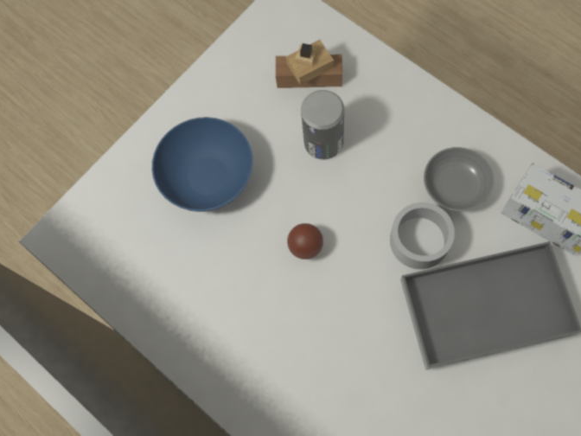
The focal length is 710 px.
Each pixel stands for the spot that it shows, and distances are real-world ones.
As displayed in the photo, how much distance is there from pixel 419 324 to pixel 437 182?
234 millimetres

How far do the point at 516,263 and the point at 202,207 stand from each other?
0.497m

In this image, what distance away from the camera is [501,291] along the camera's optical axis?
42.37 inches

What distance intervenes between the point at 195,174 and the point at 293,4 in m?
0.363

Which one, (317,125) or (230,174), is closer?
(317,125)

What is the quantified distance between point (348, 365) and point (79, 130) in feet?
4.885

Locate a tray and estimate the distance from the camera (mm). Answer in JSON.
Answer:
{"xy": [489, 305], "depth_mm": 1070}

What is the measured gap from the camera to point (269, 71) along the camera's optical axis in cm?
122.7

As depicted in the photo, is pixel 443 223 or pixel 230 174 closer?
pixel 443 223

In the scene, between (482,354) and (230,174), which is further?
(230,174)

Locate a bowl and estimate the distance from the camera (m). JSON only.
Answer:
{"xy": [458, 179], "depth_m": 1.138}

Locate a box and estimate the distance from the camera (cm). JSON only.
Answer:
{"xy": [556, 209], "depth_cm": 104.3}

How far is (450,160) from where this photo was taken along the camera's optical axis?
1142 mm

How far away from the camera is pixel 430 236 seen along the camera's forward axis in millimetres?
1114

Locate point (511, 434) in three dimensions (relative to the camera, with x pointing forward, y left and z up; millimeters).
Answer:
(1012, -316, -309)

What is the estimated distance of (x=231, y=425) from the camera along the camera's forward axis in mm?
1040

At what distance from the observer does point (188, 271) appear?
1.119 metres

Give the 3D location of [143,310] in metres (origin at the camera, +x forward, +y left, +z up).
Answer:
(1.103, 0.228, -0.145)

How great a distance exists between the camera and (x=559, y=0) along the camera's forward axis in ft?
7.507

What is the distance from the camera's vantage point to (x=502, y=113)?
2.171 m
